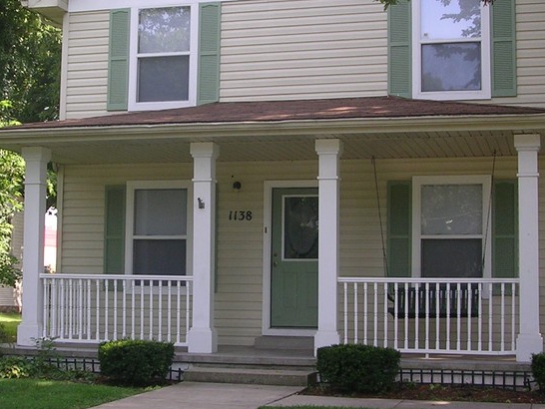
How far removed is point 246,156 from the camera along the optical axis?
1317 cm

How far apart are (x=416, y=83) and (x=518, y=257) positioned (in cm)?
272

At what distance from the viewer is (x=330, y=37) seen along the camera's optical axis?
13412 millimetres

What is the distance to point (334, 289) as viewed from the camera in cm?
1142

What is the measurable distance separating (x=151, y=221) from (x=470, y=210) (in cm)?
445

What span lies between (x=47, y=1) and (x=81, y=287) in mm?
4519

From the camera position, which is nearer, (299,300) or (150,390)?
(150,390)

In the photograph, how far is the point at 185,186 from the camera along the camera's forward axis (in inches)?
538

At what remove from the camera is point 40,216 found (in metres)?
12.3

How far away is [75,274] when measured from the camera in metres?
12.9

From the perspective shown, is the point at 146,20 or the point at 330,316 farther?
the point at 146,20

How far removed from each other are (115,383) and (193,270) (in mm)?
1912

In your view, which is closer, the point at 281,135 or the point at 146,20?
the point at 281,135

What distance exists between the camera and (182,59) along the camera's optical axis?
45.5 ft

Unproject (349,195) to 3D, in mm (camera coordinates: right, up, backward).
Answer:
(1046, 130, -13158)

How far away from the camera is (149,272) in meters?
13.7

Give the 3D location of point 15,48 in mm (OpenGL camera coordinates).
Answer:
(-5804, 3533, -21218)

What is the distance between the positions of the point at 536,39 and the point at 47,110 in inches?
622

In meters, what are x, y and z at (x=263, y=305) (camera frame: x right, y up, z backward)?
(-0.14, -1.41, -13.40)

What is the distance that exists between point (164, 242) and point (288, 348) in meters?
2.44

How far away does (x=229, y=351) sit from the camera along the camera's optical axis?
12.3 meters
